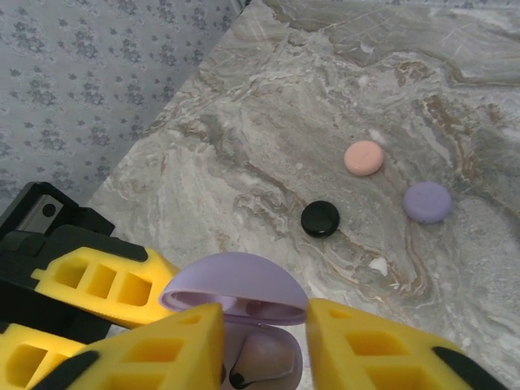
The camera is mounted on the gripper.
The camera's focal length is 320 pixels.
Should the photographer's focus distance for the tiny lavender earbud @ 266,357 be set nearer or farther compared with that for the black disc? Nearer.
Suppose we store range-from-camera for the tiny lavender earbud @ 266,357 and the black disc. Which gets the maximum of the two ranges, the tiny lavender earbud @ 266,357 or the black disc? The black disc.
